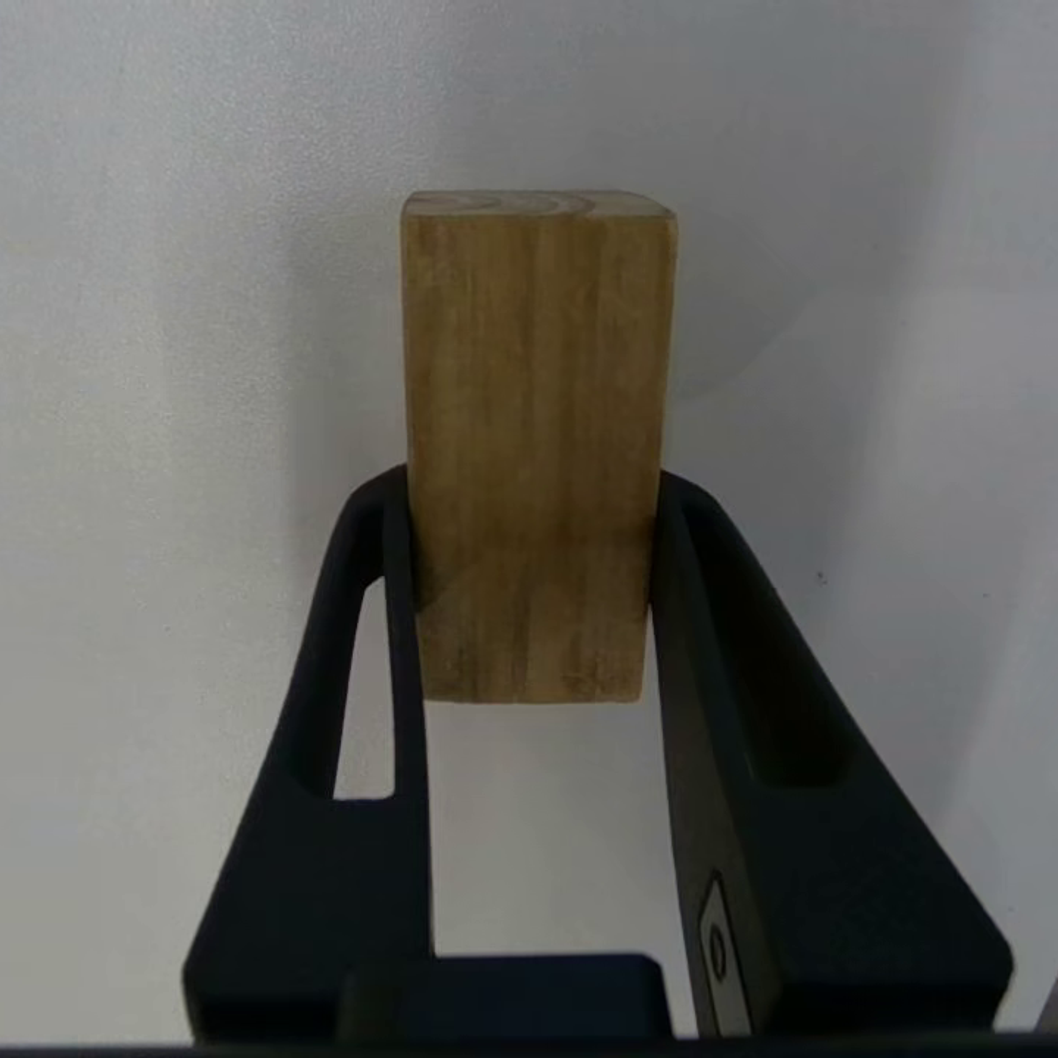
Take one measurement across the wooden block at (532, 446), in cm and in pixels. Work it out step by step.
Real size ≈ 2.7 cm
Edges: (409, 446), (660, 446)
Apparent size = 660 - 409 = 251 px
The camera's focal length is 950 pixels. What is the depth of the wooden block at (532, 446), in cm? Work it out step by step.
Depth = focal length · real size / apparent size = 950 · 2.7 / 251 = 10.2 cm
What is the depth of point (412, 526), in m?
0.108
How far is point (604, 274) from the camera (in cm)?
9.5
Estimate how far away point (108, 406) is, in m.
0.128
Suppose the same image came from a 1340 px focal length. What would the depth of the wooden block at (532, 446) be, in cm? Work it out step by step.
Depth = focal length · real size / apparent size = 1340 · 2.7 / 251 = 14.4 cm
